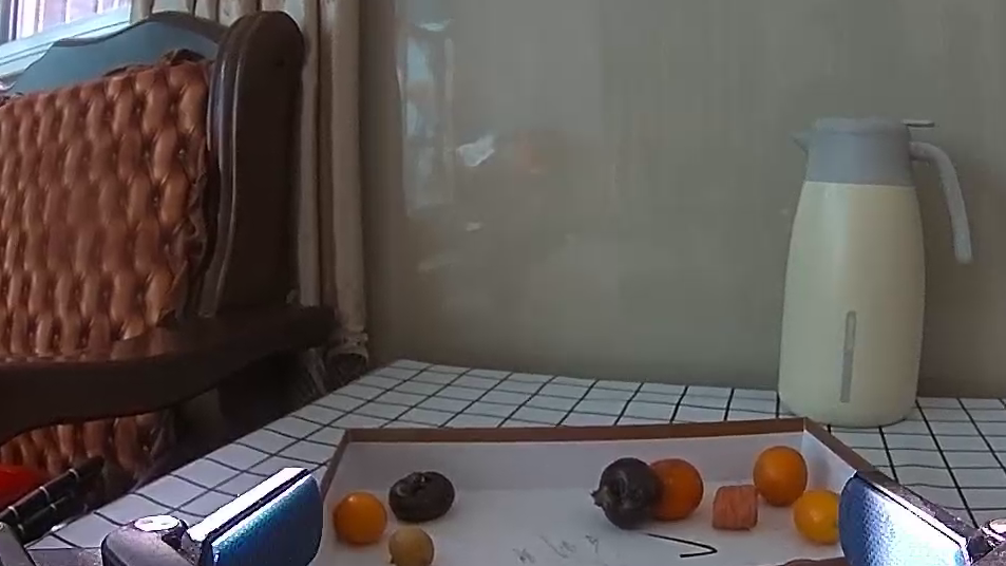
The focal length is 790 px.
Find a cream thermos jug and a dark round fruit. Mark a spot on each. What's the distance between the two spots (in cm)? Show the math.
Cream thermos jug: pixel (856, 245), depth ≈ 65.2 cm
Dark round fruit: pixel (422, 497), depth ≈ 47.5 cm
Difference across the image ≈ 37.3 cm
Depth difference = 65.2 - 47.5 = 17.7 cm
Distance = √(difference across the image² + depth difference²) = √(37.3² + 17.7²) = 41.3 cm
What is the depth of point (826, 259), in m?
0.668
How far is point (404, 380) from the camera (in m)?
0.808
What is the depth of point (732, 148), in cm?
80.7
